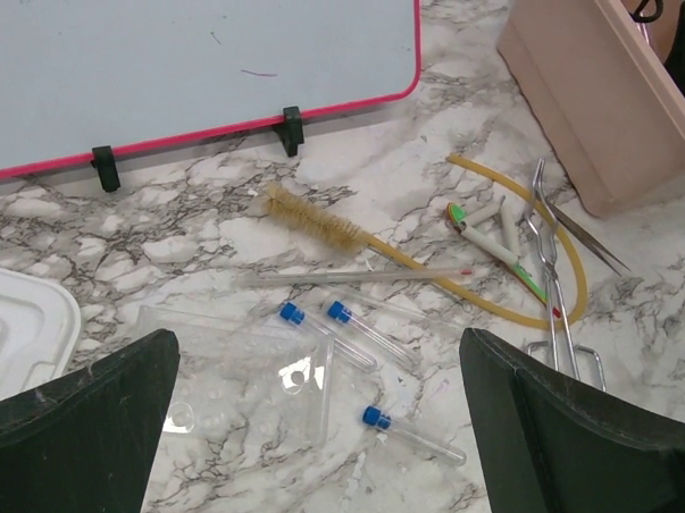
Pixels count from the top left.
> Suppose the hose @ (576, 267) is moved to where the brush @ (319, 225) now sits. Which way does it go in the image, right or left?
left
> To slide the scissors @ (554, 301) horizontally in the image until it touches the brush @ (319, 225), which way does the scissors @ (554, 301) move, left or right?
left
